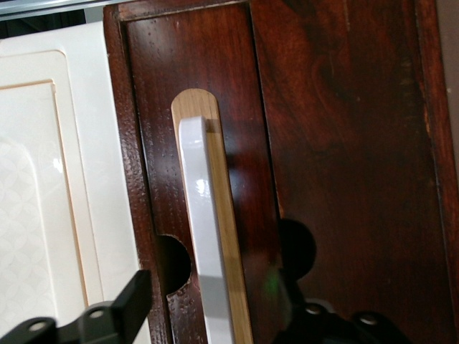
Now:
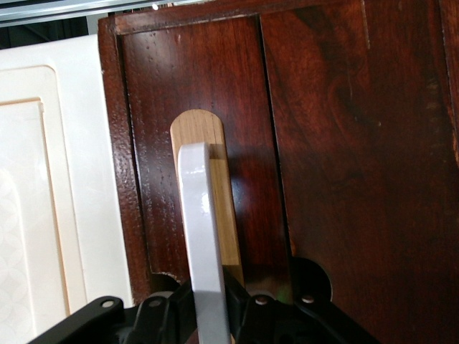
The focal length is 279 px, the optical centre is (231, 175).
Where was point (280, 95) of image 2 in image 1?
[269, 74]
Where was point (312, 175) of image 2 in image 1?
[298, 146]
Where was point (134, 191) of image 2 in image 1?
[138, 163]
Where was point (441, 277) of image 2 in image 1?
[413, 236]
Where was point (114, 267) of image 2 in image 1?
[121, 232]
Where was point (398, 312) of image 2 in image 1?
[375, 268]
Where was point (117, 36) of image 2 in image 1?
[120, 23]
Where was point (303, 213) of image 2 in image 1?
[290, 180]
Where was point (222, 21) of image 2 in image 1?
[216, 8]
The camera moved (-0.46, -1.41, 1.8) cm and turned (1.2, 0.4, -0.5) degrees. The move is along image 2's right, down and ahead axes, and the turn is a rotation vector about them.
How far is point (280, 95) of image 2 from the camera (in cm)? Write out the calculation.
In image 1: (269, 74)
Lens distortion: small
With the camera's turn undone = (269, 74) rotated by (-1.2, -0.4, 0.5) degrees = (268, 81)
Shift in y = 81 - 95 = -14 px
Pixels from centre = 81 - 175 = -94 px
Depth = (focal length × move down - pixels from centre × move ahead) / shift = (279 × (-1.41) - (-94) × 1.8) / (-14) = (-393.39 - (-169.2)) / (-14) = -224.19 / (-14) = 16.0 cm
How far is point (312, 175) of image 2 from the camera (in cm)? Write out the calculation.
In image 1: (298, 146)
Lens distortion: small
With the camera's turn undone = (298, 146) rotated by (-1.2, -0.4, 0.5) degrees = (296, 153)
Shift in y = 153 - 175 = -22 px
Pixels from centre = 153 - 175 = -22 px
Depth = (focal length × move down - pixels from centre × move ahead) / shift = (279 × (-1.41) - (-22) × 1.8) / (-22) = (-393.39 - (-39.6)) / (-22) = -353.79 / (-22) = 16.1 cm
